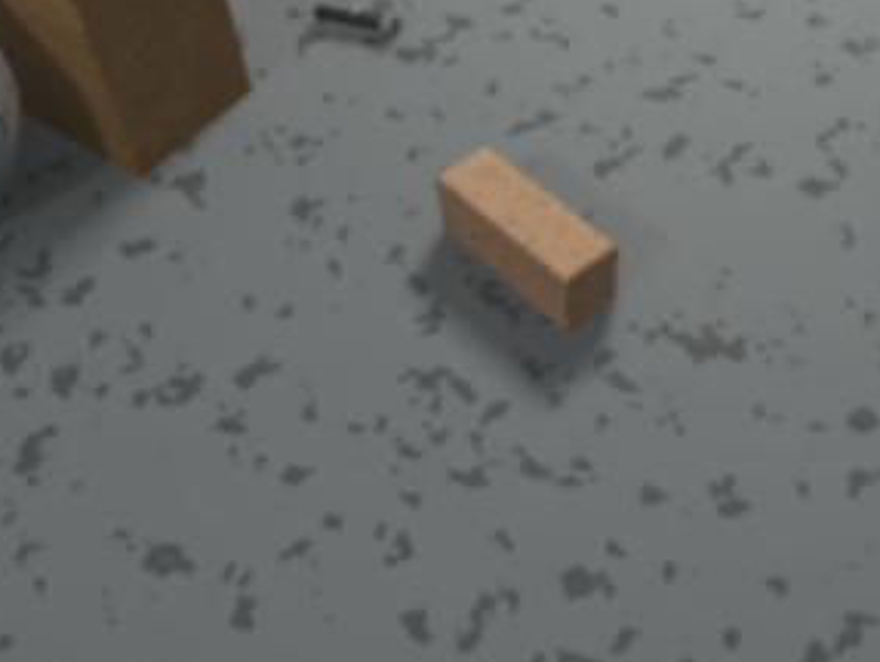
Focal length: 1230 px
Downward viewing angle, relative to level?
51 deg
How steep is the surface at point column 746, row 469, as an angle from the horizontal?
0 deg
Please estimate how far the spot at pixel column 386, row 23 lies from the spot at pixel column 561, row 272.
145 millimetres
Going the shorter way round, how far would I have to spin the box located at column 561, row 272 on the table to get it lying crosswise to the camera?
51 deg
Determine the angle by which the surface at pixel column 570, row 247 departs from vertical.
90 deg
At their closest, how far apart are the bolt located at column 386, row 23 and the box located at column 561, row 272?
87 millimetres
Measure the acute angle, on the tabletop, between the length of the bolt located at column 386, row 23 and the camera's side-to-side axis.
24 deg
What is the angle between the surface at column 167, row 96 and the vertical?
0 deg
